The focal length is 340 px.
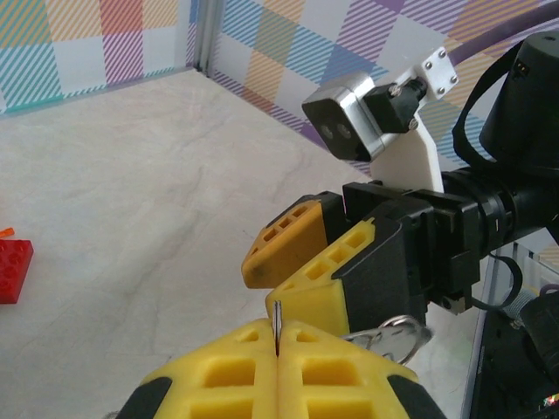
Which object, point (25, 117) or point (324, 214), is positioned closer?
point (324, 214)

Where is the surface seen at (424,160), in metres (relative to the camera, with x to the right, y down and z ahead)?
(0.077, -0.026, 0.175)

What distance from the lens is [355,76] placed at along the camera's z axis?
169 mm

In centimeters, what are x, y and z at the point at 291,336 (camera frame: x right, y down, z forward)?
(0.4, 2.9, 7.9)

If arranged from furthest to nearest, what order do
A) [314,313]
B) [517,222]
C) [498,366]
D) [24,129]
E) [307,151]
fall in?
[307,151] > [24,129] > [498,366] > [517,222] > [314,313]

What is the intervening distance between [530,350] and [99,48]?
768 mm

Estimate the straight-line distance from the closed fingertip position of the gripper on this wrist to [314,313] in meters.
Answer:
0.059

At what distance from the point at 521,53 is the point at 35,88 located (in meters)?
0.642

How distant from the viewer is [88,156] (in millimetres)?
488

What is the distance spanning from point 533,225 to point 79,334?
377mm

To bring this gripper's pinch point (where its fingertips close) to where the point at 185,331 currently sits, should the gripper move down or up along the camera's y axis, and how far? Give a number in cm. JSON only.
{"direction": "down", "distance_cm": 9.0}

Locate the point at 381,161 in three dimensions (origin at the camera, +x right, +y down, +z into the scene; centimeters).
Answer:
(6.4, -2.9, 20.4)

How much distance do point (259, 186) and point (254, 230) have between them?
9.7 centimetres

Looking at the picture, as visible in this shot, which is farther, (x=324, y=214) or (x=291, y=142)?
(x=291, y=142)

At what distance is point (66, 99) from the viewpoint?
0.585m

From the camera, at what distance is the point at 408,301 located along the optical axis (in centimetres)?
15.7

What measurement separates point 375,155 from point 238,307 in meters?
0.271

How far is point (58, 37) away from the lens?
1.750 ft

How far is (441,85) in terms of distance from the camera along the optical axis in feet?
0.517

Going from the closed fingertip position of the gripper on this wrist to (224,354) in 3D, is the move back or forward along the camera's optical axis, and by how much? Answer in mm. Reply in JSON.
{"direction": "back", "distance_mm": 22}

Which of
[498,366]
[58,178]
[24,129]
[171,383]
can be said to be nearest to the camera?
[171,383]

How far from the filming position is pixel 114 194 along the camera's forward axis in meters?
0.455

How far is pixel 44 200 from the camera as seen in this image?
0.416 metres

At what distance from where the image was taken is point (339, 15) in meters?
0.630

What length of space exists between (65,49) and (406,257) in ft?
2.064

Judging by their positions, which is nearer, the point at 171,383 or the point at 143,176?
the point at 171,383

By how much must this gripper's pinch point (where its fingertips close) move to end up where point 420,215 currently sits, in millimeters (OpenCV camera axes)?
(66, -33, 64)
